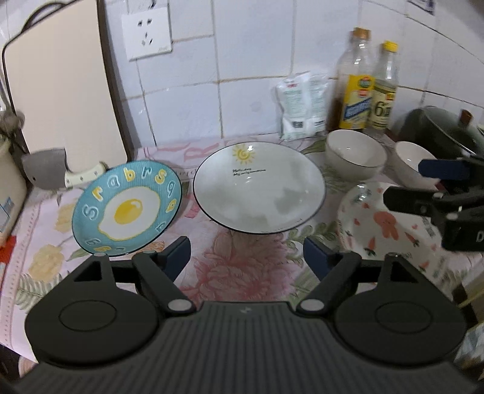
Input: Could you estimate the x, y, z coordinates of the sun drawing relative to the camera? I'd like them in millimeters, and the axes are x right, y down, z forward.
Output: (-1, -61, 412)
